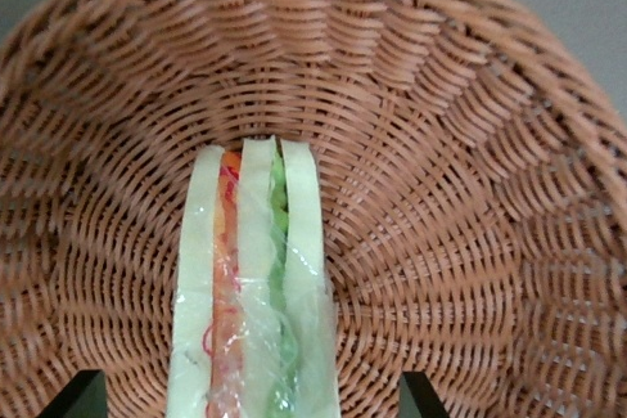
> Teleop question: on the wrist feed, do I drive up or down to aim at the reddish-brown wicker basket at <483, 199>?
Up.
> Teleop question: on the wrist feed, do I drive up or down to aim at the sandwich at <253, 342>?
Up.
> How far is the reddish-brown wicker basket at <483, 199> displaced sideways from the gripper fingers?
Right by 3.7 inches.
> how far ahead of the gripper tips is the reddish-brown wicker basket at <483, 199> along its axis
2.3 inches.
